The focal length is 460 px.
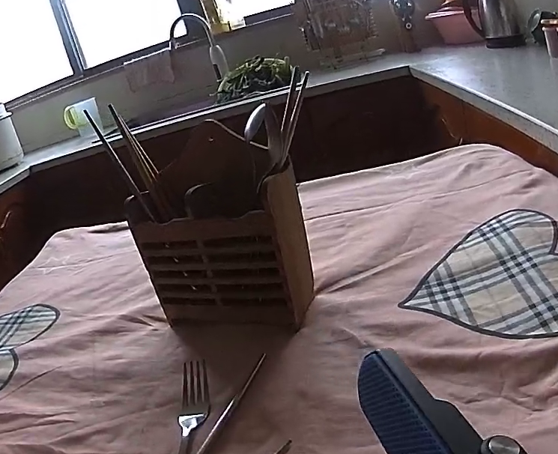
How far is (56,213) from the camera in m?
1.652

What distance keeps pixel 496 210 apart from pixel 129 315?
0.435 meters

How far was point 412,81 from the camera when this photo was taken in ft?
4.532

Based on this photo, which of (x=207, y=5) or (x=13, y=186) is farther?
(x=207, y=5)

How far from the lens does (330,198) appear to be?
0.669 m

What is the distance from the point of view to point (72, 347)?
43.7 centimetres

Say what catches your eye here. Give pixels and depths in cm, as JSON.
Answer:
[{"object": "wooden utensil holder", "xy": [224, 260], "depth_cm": 40.2}, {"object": "metal fork", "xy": [189, 428], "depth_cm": 31.6}]

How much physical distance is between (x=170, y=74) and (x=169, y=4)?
1.378 ft

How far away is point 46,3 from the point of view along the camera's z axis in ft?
6.603

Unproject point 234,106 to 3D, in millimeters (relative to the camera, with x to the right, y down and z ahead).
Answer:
(-137, -390, 1458)

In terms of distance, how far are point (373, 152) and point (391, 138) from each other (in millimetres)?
78

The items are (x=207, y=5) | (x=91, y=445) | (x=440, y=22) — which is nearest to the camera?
(x=91, y=445)

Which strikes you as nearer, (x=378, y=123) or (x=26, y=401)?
(x=26, y=401)

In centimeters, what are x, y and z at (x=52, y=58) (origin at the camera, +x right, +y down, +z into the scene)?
(-117.9, -91.7, 213.9)

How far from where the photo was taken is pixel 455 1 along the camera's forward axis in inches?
62.02

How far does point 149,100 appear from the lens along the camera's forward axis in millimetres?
1993

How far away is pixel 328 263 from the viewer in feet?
1.640

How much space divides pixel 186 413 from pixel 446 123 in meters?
1.043
